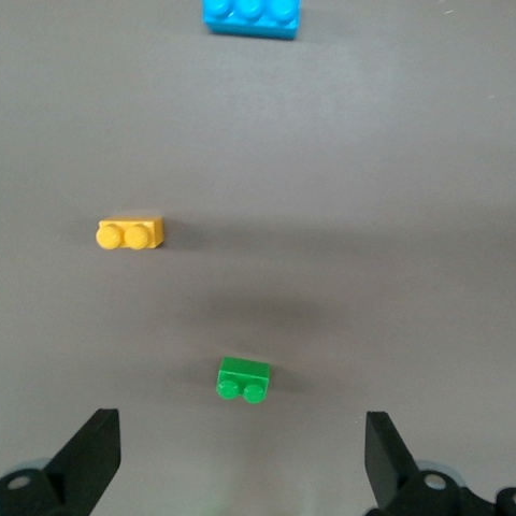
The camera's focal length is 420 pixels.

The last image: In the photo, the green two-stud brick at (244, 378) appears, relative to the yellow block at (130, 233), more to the right.
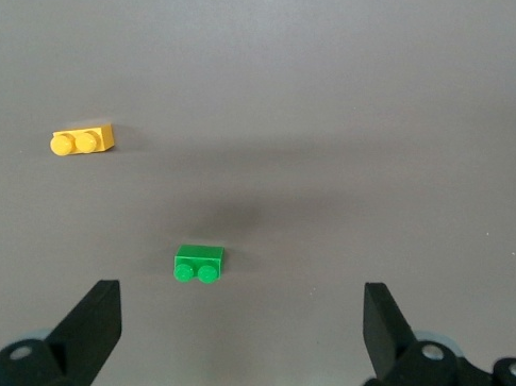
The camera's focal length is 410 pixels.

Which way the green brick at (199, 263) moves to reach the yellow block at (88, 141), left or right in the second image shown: left.
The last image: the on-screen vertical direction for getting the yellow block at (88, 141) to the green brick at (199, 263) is down
